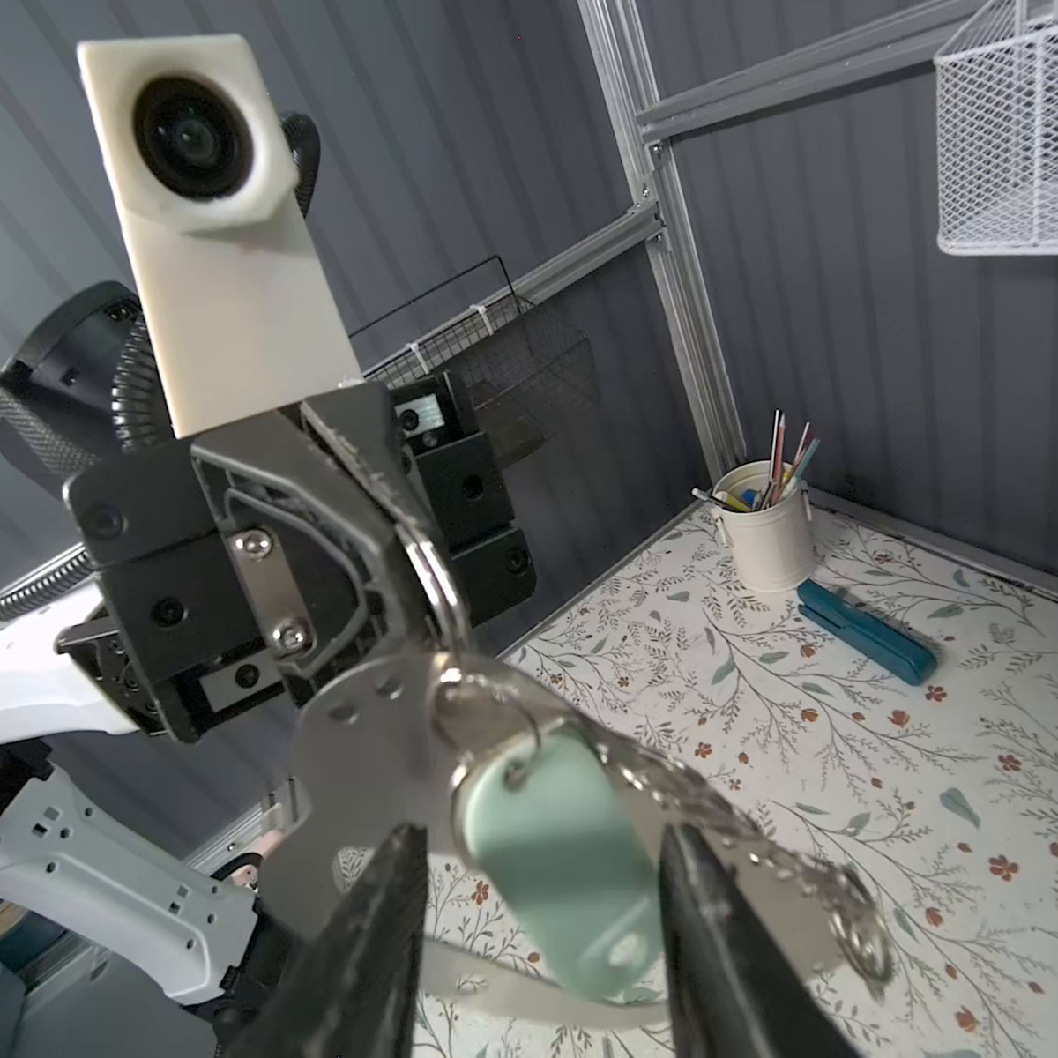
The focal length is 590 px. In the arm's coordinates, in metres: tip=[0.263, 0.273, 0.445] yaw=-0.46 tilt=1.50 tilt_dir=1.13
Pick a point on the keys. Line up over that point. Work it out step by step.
Keys: at (551, 863)
Spot straight below the gripper: (538, 854)
Error right in the image ≈ 0.005 m
Error up in the image ≈ -0.006 m
Image right, in the arm's axes = (cos(yaw), sin(yaw)) = (cos(-0.46), sin(-0.46)) = (0.896, -0.444)
Image up, in the arm's axes = (-sin(yaw), cos(yaw)) = (0.444, 0.896)
Move = error right × image right + error up × image up = 0.005 × (0.896, -0.444) + (-0.006) × (0.444, 0.896) = (0.002, -0.008) m
Target = tip + move = (0.263, 0.273) + (0.002, -0.008) = (0.265, 0.265) m
Length of the move = √(0.002² + (-0.008)²) = 0.008 m
Lined up before the move (within 0.02 m)? 0.008 < 0.02, so yes
